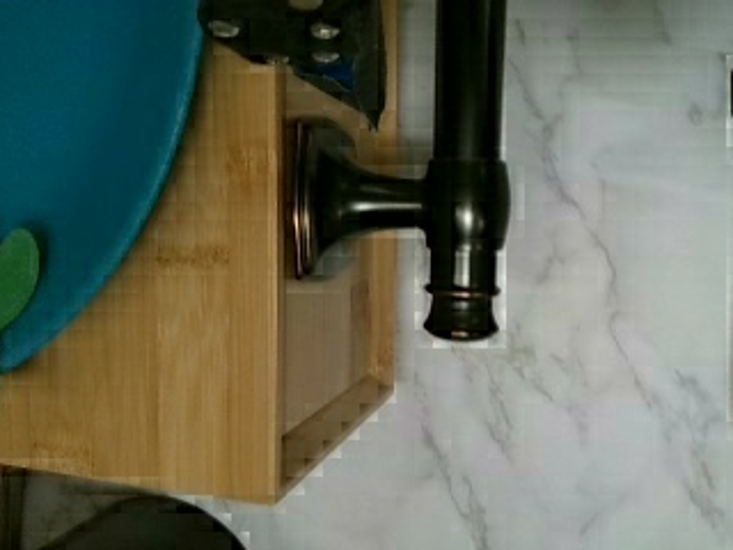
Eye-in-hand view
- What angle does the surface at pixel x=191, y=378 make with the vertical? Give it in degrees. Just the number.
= 90
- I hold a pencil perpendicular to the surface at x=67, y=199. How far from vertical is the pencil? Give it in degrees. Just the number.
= 24
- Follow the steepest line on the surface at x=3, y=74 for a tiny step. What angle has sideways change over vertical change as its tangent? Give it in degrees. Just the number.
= 86
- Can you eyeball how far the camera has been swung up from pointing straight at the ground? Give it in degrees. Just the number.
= 19
